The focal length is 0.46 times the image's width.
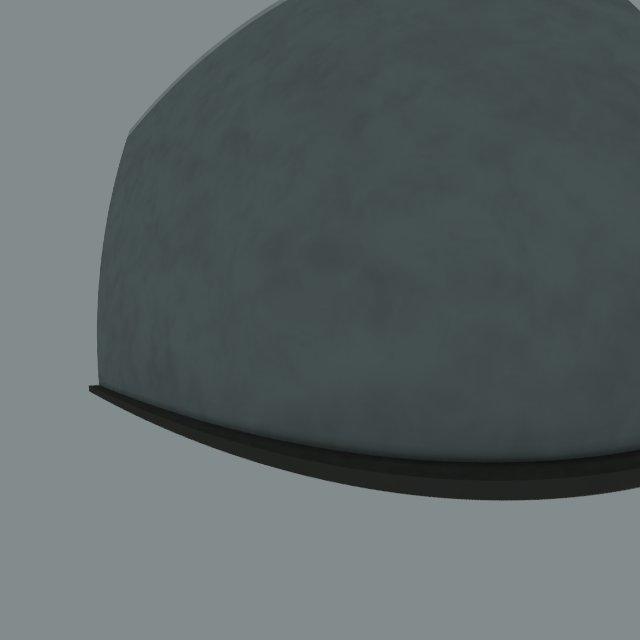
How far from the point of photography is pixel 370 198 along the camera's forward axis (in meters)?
0.770

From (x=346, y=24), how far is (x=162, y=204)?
1350 millimetres

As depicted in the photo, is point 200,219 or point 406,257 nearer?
point 406,257

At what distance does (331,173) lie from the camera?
33.16 inches

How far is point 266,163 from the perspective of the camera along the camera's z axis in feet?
3.275

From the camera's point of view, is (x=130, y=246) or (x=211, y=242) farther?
(x=130, y=246)

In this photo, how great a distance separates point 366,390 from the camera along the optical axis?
0.754 meters

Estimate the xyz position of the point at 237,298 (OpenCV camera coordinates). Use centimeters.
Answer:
(-29.6, -7.7, 103.0)

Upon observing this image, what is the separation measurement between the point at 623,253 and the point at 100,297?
3.005 meters

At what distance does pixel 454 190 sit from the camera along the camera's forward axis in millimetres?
645

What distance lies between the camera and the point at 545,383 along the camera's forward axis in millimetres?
517

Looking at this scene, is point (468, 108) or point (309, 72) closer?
point (468, 108)

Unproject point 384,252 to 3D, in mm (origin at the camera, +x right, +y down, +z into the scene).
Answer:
(168, -176, 745)

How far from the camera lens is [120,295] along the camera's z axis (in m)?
1.707

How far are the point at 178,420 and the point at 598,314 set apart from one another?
1.458 metres

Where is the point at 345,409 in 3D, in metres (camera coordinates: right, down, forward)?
(0.070, 0.246, 0.784)

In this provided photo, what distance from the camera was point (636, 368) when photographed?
0.385 m

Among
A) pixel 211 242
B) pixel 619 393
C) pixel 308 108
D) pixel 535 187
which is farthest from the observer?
pixel 211 242

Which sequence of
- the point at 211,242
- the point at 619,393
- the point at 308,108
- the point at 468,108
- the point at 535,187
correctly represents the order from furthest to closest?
the point at 211,242
the point at 308,108
the point at 468,108
the point at 535,187
the point at 619,393

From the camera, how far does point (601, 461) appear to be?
38.9cm

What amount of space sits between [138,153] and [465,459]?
2.824m

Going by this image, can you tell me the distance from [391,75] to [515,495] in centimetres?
123.5

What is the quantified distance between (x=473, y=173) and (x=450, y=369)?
0.496 meters
